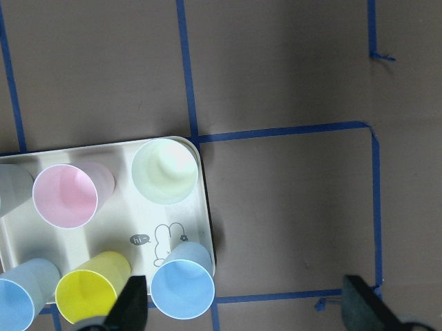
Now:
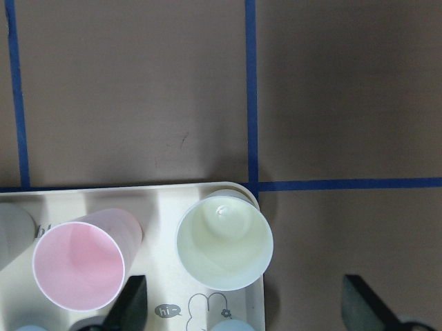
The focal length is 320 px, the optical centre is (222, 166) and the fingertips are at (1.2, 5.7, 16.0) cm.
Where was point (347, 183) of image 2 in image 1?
[264, 132]
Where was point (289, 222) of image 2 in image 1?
[224, 165]
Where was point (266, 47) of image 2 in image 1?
[195, 32]
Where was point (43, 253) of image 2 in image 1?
[40, 189]
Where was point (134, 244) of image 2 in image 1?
[106, 184]
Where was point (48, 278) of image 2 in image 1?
[45, 209]
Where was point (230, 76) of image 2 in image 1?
[169, 56]
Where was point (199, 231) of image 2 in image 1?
[154, 172]
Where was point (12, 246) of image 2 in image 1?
[18, 195]
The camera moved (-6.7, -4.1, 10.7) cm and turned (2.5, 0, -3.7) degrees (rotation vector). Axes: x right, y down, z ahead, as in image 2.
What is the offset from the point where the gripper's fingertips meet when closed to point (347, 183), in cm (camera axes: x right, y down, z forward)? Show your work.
Same point in image 1: (264, 132)
Lens distortion: small
With the camera's turn undone = (264, 132) rotated by (-2.5, 0, 3.7) degrees = (266, 149)
Shift in x = 266 - 347 = -81 px
Pixels from centre = 266 - 222 = 44 px
Depth = (focal length × move right - pixels from centre × move ahead) / shift = (320 × (-6.7) - 44 × 10.7) / (-81) = (-2144 - 470.8) / (-81) = -2614.8 / (-81) = 32.3 cm
Right of the camera = (x - centre x) × depth / focal length = (347 - 222) × 32.3 / 320 = 12.6 cm
Down from the camera = (y - centre y) × depth / focal length = (183 - 166) × 32.3 / 320 = 1.7 cm
Offset = (right, down, depth) - fingertips = (12.6, 1.7, 32.3) - (1.2, 5.7, 16.0) = (11.4, -4.0, 16.3) cm
Between the fingers? no
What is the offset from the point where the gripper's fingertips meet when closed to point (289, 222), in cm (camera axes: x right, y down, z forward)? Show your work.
Same point in image 1: (224, 165)
Lens distortion: small
With the camera's turn undone = (224, 165) rotated by (-2.5, 0, 3.7) degrees = (224, 179)
Shift in x = 224 - 289 = -65 px
Pixels from centre = 224 - 222 = 2 px
Depth = (focal length × move right - pixels from centre × move ahead) / shift = (320 × (-6.7) - 2 × 10.7) / (-65) = (-2144 - 21.4) / (-65) = -2165.4 / (-65) = 33.3 cm
Right of the camera = (x - centre x) × depth / focal length = (289 - 222) × 33.3 / 320 = 7.0 cm
Down from the camera = (y - centre y) × depth / focal length = (222 - 166) × 33.3 / 320 = 5.8 cm
Offset = (right, down, depth) - fingertips = (7.0, 5.8, 33.3) - (1.2, 5.7, 16.0) = (5.8, 0.1, 17.3) cm
Between the fingers? no
